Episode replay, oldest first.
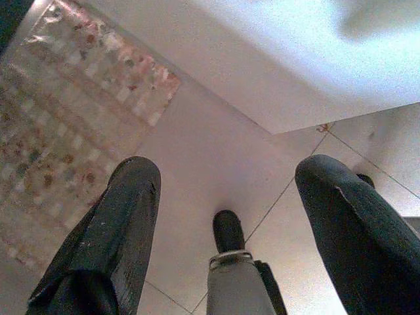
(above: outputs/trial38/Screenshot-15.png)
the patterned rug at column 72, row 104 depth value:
643 mm
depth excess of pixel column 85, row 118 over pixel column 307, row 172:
549 mm
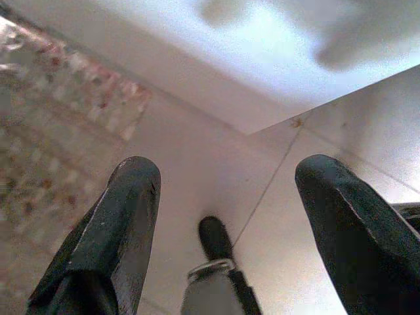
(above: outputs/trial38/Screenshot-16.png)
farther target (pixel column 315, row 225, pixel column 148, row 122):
pixel column 148, row 122
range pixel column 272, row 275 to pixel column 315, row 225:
638 mm
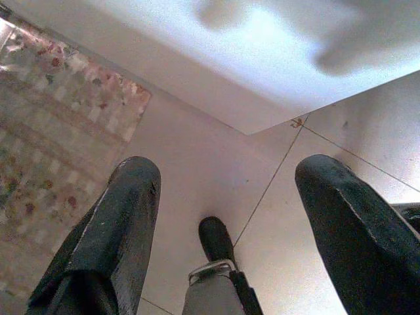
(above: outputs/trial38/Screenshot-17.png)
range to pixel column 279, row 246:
656 mm
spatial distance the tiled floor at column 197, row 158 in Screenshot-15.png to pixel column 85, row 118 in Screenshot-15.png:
284 mm
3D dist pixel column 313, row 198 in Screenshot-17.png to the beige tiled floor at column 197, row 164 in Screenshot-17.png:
560 mm
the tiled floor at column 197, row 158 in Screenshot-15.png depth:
649 mm
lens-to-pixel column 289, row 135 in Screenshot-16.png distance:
645 mm
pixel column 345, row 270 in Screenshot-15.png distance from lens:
73 mm
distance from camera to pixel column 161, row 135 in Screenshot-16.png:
648 mm
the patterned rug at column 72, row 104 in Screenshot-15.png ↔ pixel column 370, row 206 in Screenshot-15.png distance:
698 mm
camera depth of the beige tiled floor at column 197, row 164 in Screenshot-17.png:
648 mm
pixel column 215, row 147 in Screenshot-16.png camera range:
645 mm
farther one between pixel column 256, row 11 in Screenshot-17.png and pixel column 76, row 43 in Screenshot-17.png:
pixel column 76, row 43 in Screenshot-17.png
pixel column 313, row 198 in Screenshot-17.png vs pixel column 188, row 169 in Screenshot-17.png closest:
pixel column 313, row 198 in Screenshot-17.png
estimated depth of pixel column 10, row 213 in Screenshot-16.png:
644 mm
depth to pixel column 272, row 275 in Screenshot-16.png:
657 mm
